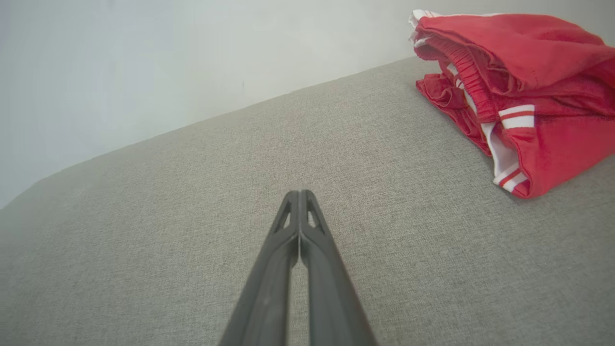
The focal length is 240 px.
Prompt: how about the point at 219,43, is it farther than 100 cm from the camera
True or false?
Response: False

Prompt: Need depth of the point at 186,185 from the camera. Report lengths in centimeters.
Response: 26.8 cm

Prompt: Can you measure the point at 397,168 to the point at 162,100 in centimeters?
Response: 63.5 cm

Prompt: Which is nearer to us in this shot, the point at 253,39 or the point at 222,310?
Response: The point at 222,310

Prompt: The point at 397,168 is how far from the camera in centimeters?
Response: 20.3 cm

